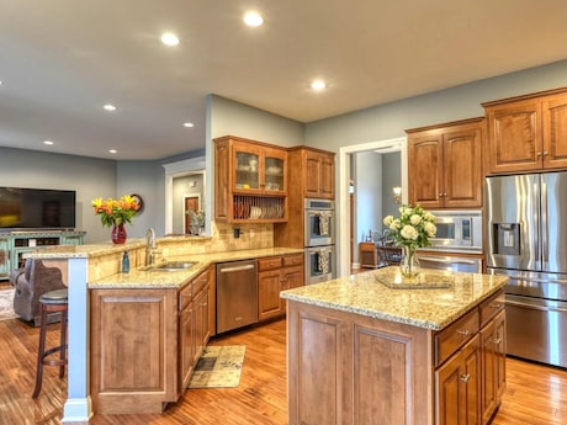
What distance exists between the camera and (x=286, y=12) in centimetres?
268

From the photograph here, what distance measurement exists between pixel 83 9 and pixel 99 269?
1921 millimetres

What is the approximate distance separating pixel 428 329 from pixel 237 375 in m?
2.05

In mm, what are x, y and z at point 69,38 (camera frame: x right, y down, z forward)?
(-1840, -1494, 3019)

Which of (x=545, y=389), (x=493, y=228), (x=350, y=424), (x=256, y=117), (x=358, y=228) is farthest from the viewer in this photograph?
(x=358, y=228)

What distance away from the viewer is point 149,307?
2491 millimetres

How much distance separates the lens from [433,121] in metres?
4.45

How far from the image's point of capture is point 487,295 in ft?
6.92

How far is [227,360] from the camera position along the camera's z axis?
341cm

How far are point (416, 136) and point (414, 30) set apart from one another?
55.1 inches

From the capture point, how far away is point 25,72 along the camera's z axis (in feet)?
12.2

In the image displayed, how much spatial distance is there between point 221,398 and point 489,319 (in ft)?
6.48

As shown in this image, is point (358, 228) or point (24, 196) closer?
point (24, 196)

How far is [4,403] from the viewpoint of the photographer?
2641mm

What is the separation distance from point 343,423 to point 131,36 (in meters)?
3.26

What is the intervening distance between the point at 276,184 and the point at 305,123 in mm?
1437

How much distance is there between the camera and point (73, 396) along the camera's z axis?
2428 mm

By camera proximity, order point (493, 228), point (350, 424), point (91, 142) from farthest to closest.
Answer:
1. point (91, 142)
2. point (493, 228)
3. point (350, 424)

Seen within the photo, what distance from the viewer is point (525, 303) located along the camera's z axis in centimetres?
330

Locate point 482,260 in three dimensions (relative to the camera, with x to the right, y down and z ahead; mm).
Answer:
(1997, 483, 3583)

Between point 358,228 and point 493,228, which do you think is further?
point 358,228

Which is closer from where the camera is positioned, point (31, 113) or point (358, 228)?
point (31, 113)

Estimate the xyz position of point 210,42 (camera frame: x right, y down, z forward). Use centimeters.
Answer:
(-65, -150, 312)
